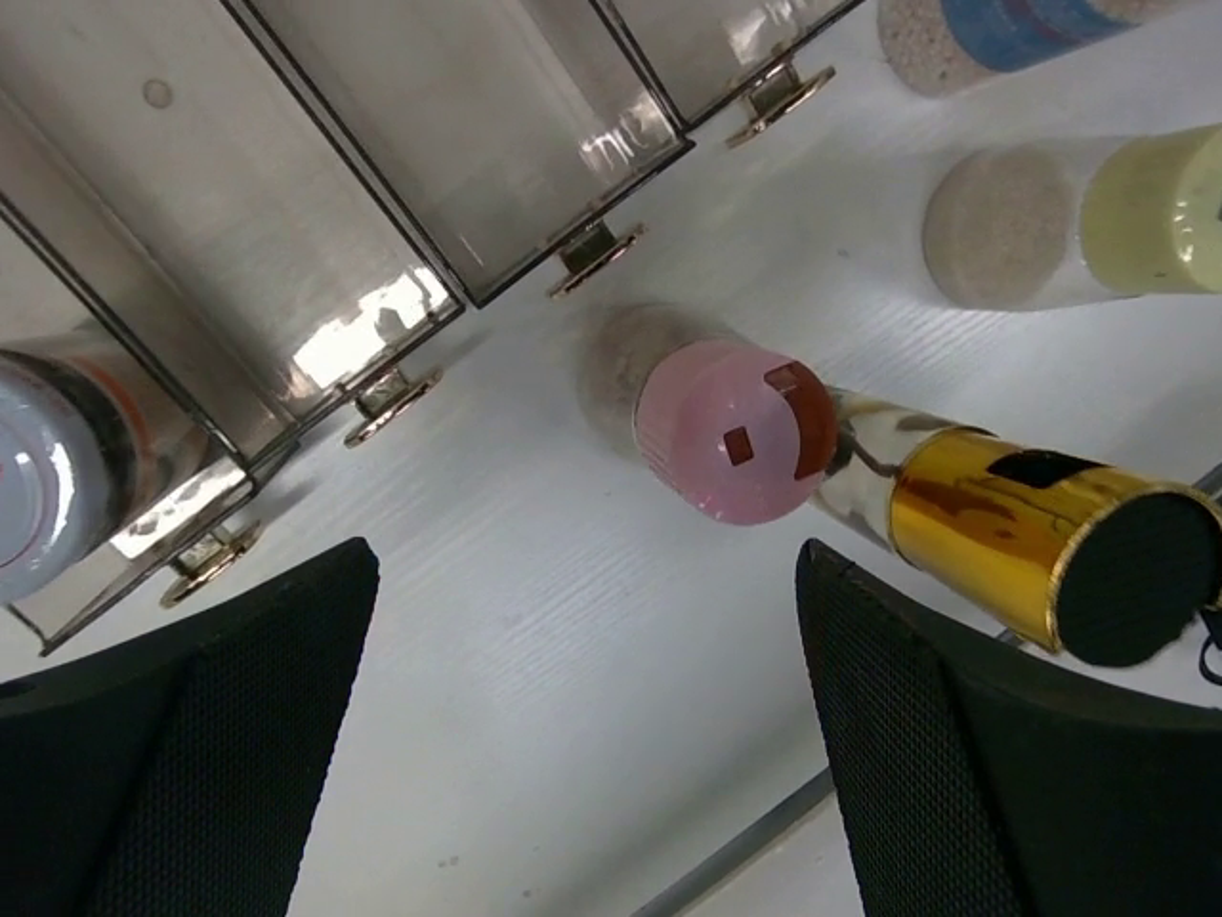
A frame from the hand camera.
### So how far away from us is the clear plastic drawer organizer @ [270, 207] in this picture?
25.5 cm

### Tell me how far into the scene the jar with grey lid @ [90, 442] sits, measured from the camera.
18.0 cm

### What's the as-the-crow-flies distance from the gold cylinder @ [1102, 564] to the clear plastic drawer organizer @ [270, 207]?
26.2 cm

